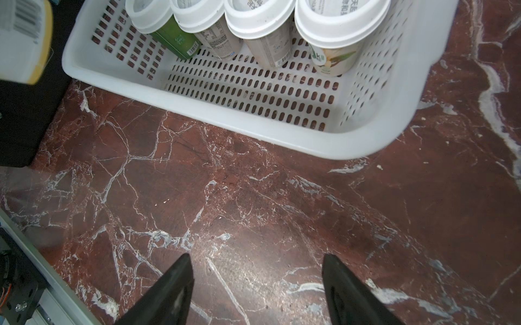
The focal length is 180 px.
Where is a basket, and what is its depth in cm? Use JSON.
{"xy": [332, 117], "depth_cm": 20.1}
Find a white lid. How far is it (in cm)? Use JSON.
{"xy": [330, 32], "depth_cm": 14.2}
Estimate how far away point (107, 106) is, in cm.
34.1
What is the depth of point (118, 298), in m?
0.245
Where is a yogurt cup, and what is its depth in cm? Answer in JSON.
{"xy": [199, 15], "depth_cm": 19.1}
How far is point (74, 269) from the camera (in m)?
0.281
